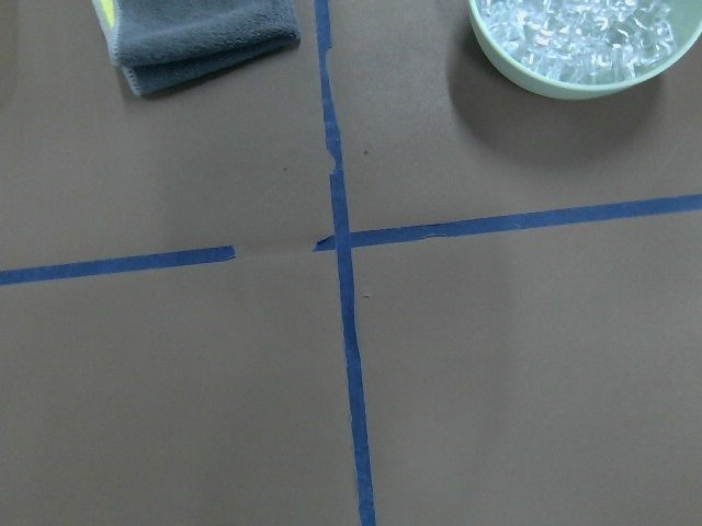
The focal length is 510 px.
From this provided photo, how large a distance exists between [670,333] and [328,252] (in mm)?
219

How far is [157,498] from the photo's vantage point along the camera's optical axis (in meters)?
0.325

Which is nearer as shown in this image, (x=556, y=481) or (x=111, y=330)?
(x=556, y=481)

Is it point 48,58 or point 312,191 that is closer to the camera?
point 312,191

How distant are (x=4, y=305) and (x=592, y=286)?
0.388m

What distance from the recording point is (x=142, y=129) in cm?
34.9

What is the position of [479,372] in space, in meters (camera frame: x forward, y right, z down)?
(0.318, 0.080, 0.070)

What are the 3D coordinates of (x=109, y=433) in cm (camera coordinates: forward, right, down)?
(33.1, -15.9, 11.3)

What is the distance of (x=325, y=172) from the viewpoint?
0.337 metres

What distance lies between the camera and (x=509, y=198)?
12.88 inches

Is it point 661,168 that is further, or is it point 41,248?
point 41,248

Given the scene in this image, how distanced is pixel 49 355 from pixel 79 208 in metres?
0.101

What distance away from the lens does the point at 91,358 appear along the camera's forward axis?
33.6 cm

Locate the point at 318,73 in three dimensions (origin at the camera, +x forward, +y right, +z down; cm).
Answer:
(34.4, -2.3, -12.7)

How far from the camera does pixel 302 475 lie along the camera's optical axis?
1.049ft

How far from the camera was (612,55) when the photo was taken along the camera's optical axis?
0.967 feet

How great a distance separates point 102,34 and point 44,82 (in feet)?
0.175

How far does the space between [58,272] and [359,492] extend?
0.247 m

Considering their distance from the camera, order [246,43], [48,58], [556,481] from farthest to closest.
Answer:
1. [48,58]
2. [246,43]
3. [556,481]

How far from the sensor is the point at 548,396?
1.031 ft

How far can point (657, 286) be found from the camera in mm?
316

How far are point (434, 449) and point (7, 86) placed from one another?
38.6 cm

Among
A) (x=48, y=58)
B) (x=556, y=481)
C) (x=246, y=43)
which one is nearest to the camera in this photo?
(x=556, y=481)
